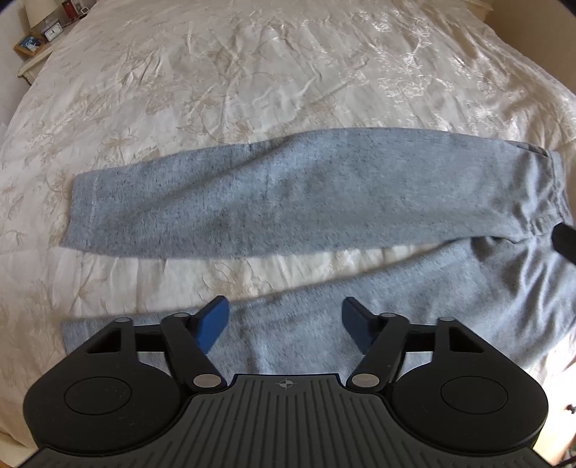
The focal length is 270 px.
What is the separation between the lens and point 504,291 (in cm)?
24.9

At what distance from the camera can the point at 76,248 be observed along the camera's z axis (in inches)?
11.02

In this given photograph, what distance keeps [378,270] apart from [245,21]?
574mm

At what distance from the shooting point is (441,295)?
259 mm

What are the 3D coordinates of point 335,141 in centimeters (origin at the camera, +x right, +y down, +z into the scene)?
(6.1, -12.7, 32.1)

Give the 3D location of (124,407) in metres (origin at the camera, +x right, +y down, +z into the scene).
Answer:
(-0.038, 0.039, 0.046)

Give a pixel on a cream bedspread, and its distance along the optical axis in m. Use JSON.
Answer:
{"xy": [251, 72], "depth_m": 0.370}

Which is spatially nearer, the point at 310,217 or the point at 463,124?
the point at 310,217

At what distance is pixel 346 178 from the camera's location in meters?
0.307

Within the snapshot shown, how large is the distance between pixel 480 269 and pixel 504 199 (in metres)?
0.126

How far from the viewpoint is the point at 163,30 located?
446 millimetres

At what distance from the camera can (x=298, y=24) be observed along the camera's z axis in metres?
0.429

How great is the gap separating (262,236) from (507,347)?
32.7 centimetres

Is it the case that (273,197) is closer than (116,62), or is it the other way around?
(273,197)

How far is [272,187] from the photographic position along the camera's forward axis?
30.5 centimetres

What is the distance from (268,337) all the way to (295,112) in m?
0.289

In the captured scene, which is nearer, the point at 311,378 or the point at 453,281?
the point at 311,378

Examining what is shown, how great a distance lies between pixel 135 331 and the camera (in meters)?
0.085
